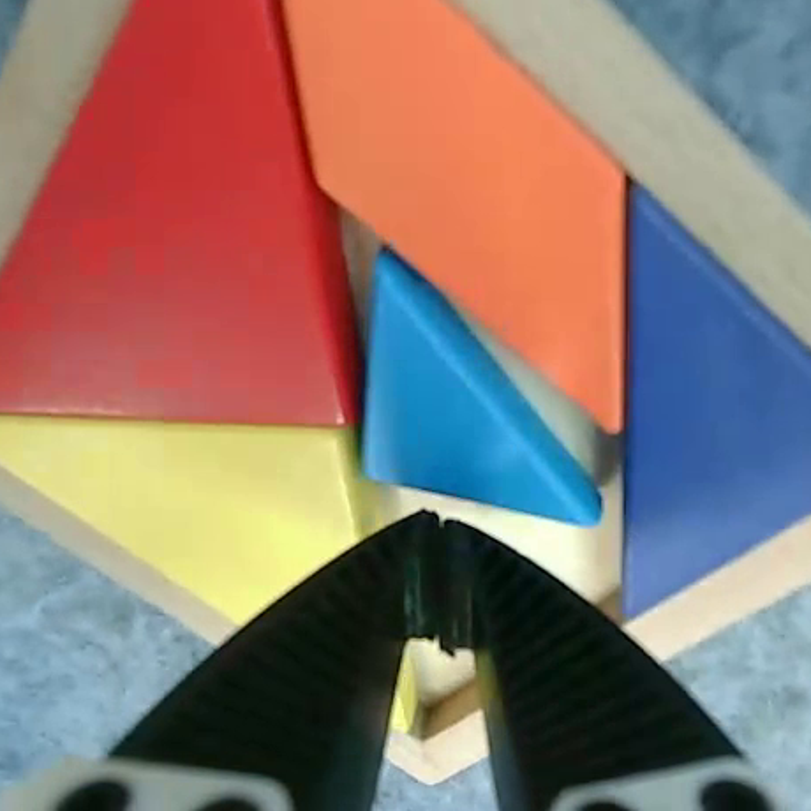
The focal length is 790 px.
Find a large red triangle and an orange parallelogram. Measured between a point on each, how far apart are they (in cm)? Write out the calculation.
Large red triangle: at (177, 230), depth ≈ 9.9 cm
Orange parallelogram: at (459, 161), depth ≈ 9.0 cm
Offset in the image plane ≈ 3.6 cm
Depth offset = 9.9 - 9.0 = 0.9 cm
Distance = sqrt(offset in the image plane^2 + depth offset^2) = sqrt(3.6^2 + 0.9^2) = 3.7 cm
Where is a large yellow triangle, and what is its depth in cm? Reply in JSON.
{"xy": [212, 496], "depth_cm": 12.4}
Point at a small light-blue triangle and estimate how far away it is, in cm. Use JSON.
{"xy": [459, 424], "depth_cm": 10.8}
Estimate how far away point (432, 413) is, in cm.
10.8
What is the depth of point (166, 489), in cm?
12.5
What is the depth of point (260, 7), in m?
0.084
